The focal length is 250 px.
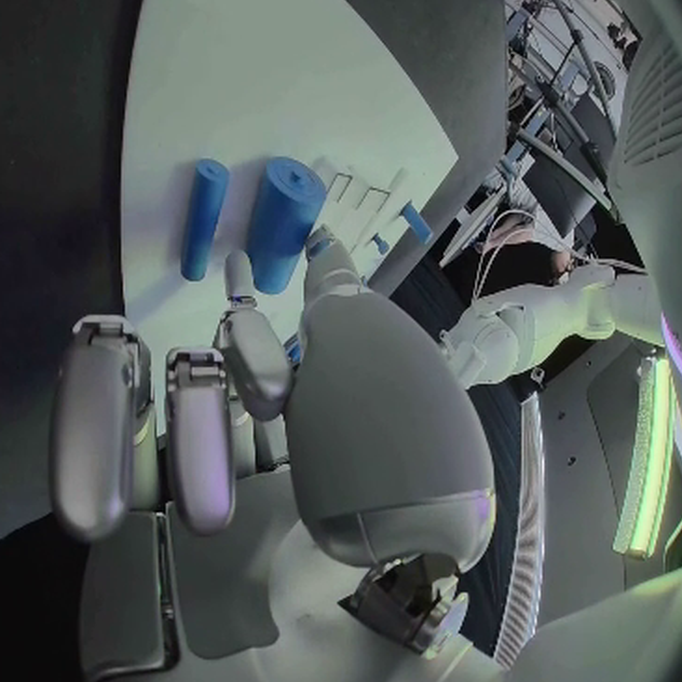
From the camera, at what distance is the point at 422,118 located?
0.569 ft

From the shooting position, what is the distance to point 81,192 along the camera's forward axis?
0.167 ft

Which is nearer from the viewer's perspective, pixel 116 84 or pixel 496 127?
pixel 116 84

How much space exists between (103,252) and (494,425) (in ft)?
8.066

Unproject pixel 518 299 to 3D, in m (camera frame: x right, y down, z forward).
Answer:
(0.290, -0.049, 0.356)

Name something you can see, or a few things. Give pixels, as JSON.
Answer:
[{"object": "thick blue cylinder", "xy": [282, 222]}]

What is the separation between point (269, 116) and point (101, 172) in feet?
0.237

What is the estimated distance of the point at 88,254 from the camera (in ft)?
0.221

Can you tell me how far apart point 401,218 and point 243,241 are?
230mm

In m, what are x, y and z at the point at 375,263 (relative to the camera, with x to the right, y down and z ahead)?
(0.054, -0.094, 0.380)

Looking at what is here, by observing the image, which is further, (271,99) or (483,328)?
(483,328)

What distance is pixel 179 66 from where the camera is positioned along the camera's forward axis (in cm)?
4.9

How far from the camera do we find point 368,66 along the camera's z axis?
0.102 m

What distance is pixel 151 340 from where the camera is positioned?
13.5 centimetres

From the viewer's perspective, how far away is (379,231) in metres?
0.278

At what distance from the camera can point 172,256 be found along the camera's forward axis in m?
0.104

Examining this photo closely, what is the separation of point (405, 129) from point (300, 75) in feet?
0.384

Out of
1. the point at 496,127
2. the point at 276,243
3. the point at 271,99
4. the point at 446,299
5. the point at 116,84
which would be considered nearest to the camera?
the point at 116,84
